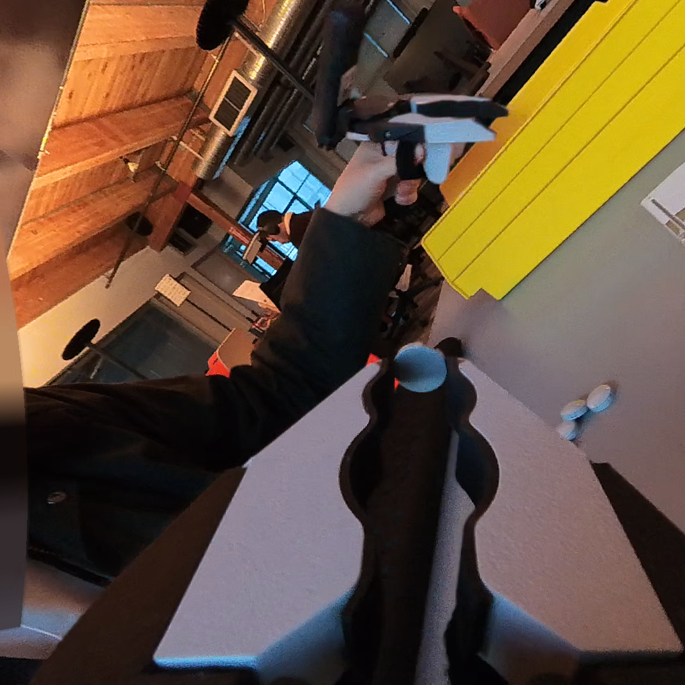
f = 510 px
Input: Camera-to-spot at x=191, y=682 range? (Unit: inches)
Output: 2.4in
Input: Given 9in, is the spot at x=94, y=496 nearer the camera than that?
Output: no
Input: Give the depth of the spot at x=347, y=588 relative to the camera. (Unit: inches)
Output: 2.7in
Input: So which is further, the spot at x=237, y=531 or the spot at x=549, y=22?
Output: the spot at x=549, y=22
